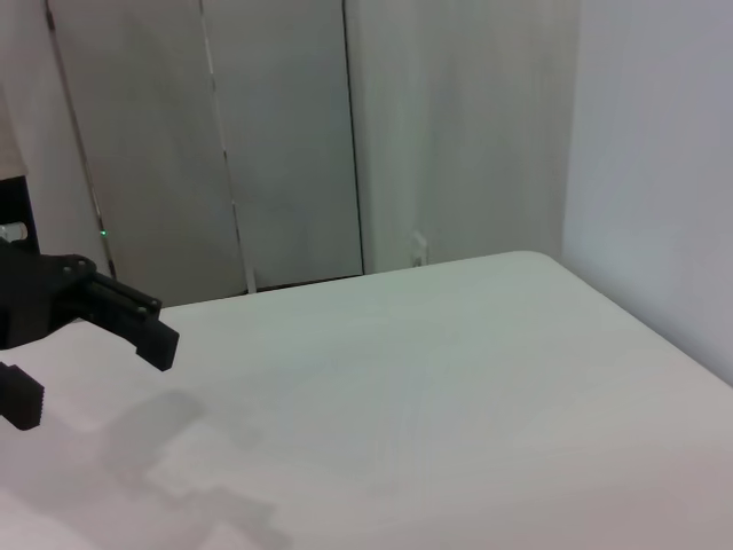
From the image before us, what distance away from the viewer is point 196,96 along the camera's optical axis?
185.8 cm

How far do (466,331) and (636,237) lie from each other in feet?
0.569

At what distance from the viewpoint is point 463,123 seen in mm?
1181

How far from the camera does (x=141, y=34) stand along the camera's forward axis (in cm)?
175.7

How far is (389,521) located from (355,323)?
0.822 ft

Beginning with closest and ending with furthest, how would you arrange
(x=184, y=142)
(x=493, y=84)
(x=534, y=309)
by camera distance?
(x=534, y=309) < (x=493, y=84) < (x=184, y=142)

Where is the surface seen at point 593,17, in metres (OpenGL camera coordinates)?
(0.197, 0.232, -0.627)

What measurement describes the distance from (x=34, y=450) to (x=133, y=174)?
1535 millimetres

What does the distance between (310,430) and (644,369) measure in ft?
0.893

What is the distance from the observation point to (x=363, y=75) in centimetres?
173.7

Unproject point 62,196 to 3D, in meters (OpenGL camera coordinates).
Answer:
(-0.777, 0.200, -1.745)

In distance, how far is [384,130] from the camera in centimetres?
165.5

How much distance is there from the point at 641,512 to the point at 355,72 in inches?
61.31

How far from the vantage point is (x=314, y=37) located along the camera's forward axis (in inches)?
71.81

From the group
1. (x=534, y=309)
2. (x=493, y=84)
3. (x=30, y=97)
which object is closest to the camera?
(x=534, y=309)

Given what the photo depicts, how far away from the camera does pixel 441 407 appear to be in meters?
0.533

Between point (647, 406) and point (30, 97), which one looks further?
point (30, 97)

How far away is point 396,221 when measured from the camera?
1.701 m

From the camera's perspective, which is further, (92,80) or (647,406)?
(92,80)

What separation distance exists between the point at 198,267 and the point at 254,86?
56.8 cm

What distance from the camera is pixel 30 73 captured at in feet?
5.246

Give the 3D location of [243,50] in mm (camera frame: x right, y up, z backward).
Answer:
(-340, 588, -1817)
